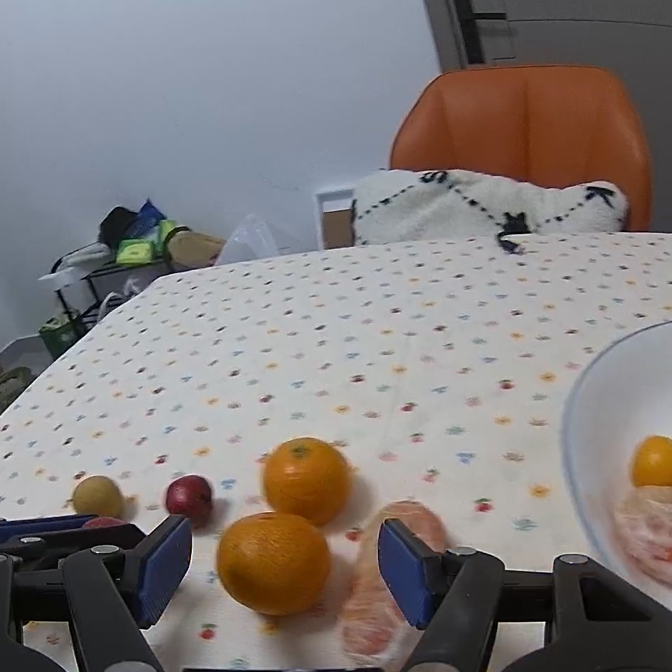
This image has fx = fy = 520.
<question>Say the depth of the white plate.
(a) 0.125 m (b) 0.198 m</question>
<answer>(b) 0.198 m</answer>
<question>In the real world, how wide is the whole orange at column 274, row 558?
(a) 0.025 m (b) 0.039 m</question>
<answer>(b) 0.039 m</answer>
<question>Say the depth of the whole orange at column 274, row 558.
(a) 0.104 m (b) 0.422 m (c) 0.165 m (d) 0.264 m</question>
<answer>(c) 0.165 m</answer>
